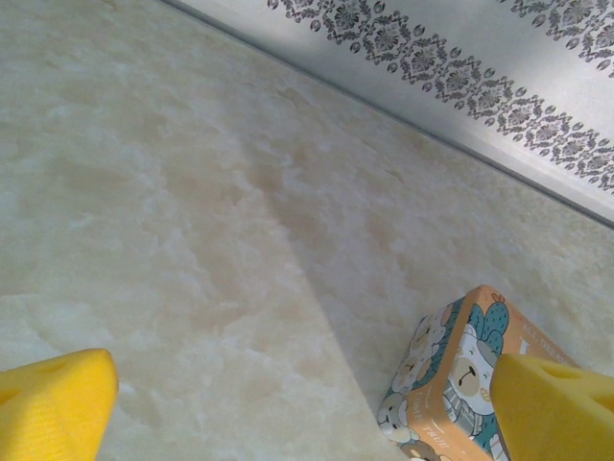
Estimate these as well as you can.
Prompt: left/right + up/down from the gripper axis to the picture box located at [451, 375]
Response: Right: 3.8 in, then down: 4.5 in

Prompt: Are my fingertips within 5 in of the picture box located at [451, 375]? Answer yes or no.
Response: No

